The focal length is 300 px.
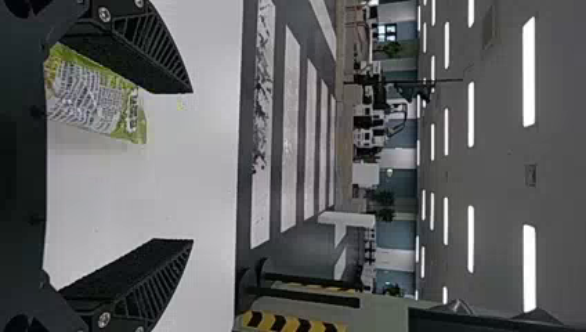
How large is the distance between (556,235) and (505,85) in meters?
2.282

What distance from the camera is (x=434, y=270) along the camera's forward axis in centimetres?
914.5

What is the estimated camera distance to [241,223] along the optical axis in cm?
229.9

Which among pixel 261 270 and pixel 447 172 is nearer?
pixel 261 270

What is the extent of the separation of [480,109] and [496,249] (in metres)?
2.428

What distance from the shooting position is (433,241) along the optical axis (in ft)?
31.461

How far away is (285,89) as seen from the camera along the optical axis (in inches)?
127.65

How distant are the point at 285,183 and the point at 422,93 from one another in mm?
4214

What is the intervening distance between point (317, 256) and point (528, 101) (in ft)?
11.664

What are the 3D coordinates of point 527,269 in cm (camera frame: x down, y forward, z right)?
(120.5, 343.1, 264.8)

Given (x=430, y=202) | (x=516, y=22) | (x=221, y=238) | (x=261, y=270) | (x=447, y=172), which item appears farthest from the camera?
(x=430, y=202)

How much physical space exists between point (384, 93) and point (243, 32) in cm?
819.4

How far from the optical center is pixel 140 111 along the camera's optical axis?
14.25 inches

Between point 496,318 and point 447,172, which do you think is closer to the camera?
point 496,318

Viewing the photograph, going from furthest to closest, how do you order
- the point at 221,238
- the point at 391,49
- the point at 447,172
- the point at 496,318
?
the point at 391,49
the point at 447,172
the point at 496,318
the point at 221,238

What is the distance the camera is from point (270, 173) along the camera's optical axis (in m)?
2.858

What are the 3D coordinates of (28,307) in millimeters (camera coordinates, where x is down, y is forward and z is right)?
(51, 106, -95)

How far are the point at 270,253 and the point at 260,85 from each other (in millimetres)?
1574

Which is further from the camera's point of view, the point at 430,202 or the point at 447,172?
the point at 430,202

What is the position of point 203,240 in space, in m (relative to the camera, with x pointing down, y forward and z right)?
(0.130, 0.517, -0.162)

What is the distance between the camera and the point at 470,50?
5.910 m

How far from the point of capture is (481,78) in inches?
207.42

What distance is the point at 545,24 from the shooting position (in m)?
3.219
